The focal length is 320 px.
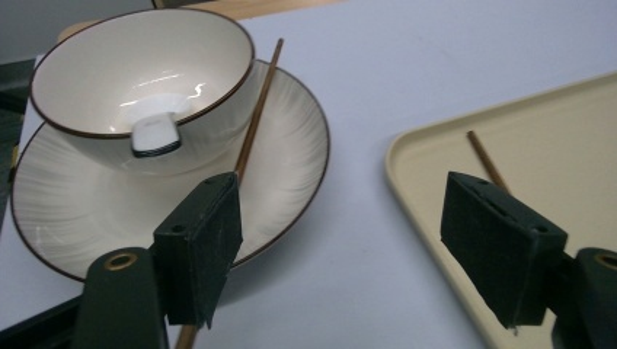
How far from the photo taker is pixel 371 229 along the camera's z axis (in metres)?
0.193

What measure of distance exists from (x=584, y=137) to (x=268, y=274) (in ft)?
0.833

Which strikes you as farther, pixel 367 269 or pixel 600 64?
pixel 600 64

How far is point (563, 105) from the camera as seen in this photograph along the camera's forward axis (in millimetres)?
257

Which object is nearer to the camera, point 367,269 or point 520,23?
point 367,269

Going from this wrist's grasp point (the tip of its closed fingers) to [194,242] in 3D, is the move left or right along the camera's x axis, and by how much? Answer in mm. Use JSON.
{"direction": "left", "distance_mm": 34}

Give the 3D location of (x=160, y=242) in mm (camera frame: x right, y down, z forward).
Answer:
(-32, 14, 67)

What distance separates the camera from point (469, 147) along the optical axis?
0.229 m

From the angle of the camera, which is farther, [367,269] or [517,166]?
[517,166]

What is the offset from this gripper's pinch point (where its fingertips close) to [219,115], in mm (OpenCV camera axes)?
(-54, -37, 42)

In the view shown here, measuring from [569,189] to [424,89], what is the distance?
0.128m

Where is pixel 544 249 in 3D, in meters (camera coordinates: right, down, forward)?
(0.050, 0.016, 0.066)

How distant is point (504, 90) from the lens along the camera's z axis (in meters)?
0.271

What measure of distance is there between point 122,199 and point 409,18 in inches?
12.79

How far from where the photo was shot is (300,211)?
164 mm

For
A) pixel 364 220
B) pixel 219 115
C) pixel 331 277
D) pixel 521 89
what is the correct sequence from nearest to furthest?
pixel 219 115 → pixel 331 277 → pixel 364 220 → pixel 521 89

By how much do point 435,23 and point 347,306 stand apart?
0.307m

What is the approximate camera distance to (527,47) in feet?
1.020

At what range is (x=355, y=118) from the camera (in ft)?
0.816

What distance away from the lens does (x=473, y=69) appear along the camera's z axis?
28.9 cm

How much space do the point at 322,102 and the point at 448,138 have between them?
0.102 meters

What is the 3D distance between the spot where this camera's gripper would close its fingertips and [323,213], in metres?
0.087

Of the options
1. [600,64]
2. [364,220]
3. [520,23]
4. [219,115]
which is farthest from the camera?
[520,23]

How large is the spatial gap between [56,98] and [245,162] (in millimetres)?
107

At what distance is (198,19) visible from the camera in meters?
0.203

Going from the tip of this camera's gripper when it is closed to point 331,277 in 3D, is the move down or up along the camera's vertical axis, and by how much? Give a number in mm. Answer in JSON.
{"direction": "down", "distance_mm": 50}

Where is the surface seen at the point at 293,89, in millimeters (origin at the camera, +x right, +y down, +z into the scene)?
(-11, -62, 229)
